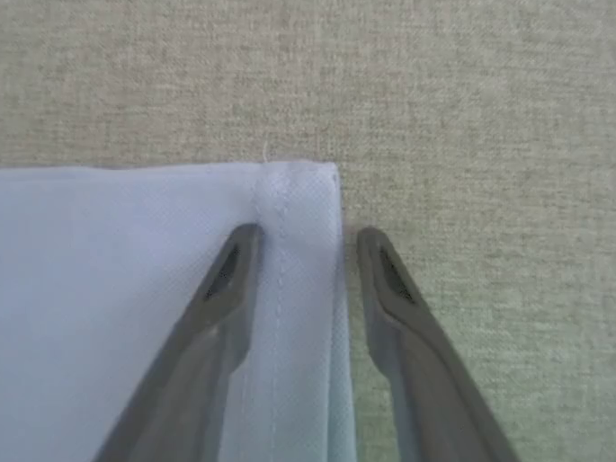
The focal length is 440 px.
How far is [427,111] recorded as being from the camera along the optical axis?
0.351ft

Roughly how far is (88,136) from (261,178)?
0.143 ft

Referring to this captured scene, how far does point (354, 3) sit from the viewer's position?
0.361 feet

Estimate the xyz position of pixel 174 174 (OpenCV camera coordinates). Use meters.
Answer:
(-0.032, -0.014, 0.106)

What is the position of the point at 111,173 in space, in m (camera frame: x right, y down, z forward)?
(-0.048, -0.014, 0.106)

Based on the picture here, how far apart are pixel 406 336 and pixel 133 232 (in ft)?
0.220

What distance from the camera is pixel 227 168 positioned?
106 millimetres

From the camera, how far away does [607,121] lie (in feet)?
0.355

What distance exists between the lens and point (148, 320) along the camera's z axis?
0.340 ft

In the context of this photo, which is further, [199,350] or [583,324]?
[583,324]

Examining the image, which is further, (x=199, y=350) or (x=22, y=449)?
(x=22, y=449)

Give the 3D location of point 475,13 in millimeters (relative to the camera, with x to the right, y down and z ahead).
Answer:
(43, -55, 110)

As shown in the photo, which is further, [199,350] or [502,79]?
[502,79]

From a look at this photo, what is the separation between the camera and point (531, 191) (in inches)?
4.17

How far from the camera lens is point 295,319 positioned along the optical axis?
4.06 inches

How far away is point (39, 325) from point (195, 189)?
0.049 m

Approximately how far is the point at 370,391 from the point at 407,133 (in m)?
0.060

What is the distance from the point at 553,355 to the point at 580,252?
0.024 metres

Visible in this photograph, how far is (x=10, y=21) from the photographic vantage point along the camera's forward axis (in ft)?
0.355

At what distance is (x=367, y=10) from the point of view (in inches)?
4.33
